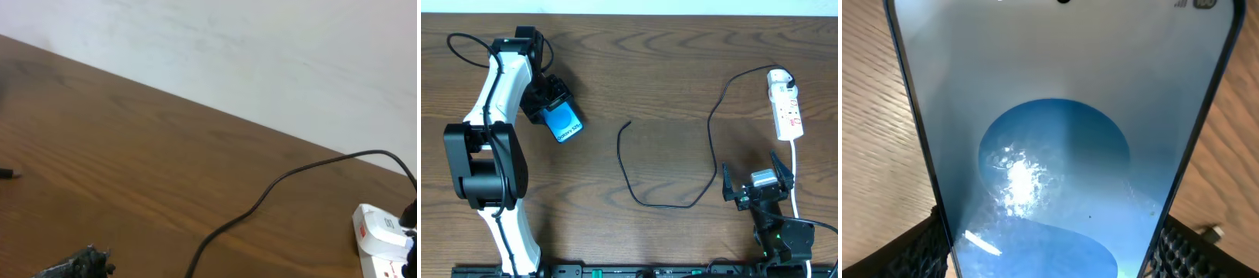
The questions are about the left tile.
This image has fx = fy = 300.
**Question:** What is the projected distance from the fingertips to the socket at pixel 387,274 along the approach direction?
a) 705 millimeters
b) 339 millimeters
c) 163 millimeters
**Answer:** c

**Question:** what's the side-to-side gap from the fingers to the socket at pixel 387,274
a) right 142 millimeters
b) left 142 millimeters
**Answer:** a

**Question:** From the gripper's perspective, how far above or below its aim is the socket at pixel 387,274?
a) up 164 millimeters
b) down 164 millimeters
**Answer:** b

